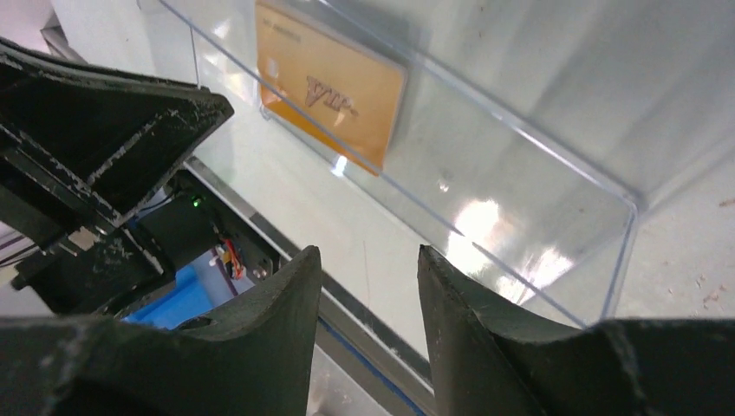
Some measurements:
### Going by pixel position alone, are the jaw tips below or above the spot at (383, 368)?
The jaw tips appear above the spot at (383, 368) in the image.

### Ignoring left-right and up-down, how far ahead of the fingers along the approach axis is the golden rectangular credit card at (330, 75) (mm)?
Approx. 79 mm.

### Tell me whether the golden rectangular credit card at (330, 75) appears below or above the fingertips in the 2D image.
The golden rectangular credit card at (330, 75) appears above the fingertips in the 2D image.

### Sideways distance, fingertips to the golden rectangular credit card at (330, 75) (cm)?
For the golden rectangular credit card at (330, 75): 1.9 cm to the left.

